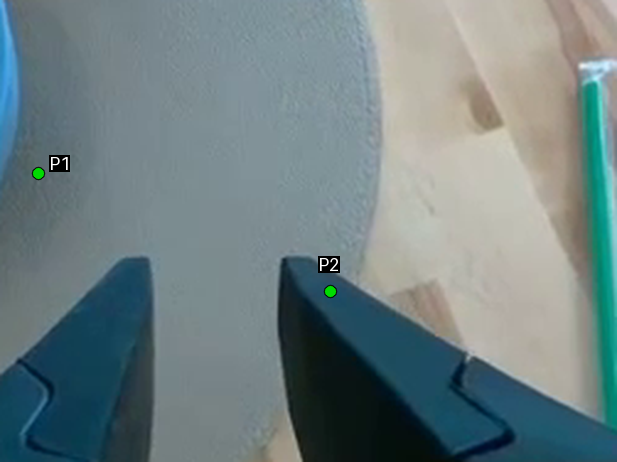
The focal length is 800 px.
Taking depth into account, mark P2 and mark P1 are 23 cm apart.
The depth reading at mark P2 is 10 cm.
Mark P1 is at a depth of 30 cm.
